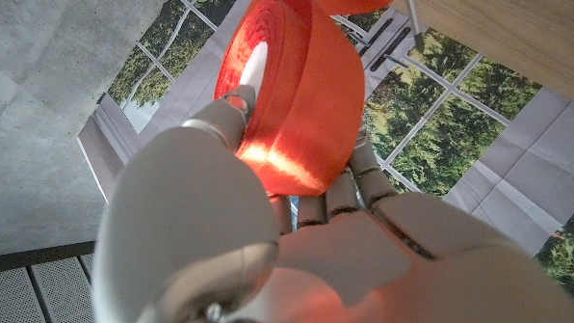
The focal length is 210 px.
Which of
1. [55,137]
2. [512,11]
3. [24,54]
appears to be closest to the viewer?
[512,11]

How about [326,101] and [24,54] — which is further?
[24,54]

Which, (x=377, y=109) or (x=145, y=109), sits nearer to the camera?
(x=377, y=109)

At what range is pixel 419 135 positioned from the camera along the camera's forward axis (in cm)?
46.3

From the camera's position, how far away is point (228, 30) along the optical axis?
0.649m

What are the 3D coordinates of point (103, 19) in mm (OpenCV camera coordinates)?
(-615, -434, 701)

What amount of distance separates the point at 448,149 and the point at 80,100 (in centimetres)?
115.7

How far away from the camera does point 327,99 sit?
104 mm

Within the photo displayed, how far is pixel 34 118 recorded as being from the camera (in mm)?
698

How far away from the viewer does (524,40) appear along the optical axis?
0.402 meters

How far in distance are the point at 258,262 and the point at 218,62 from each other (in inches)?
26.88

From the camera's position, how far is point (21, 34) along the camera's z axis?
1.904ft

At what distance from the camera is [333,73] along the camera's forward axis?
0.344ft

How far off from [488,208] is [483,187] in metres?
0.036

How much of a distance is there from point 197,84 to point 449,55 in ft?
2.062

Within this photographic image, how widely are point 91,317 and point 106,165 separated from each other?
0.792 metres

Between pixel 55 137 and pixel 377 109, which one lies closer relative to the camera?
pixel 377 109

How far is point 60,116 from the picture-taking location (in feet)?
2.457

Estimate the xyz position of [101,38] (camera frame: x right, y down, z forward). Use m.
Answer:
(-0.643, -0.391, 0.722)

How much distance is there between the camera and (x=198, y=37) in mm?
674

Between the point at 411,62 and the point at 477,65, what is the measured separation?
120 millimetres

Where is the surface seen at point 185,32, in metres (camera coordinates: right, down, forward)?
(-0.328, -0.380, 0.688)

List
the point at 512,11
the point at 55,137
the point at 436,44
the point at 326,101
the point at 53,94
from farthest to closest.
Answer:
1. the point at 55,137
2. the point at 53,94
3. the point at 436,44
4. the point at 512,11
5. the point at 326,101
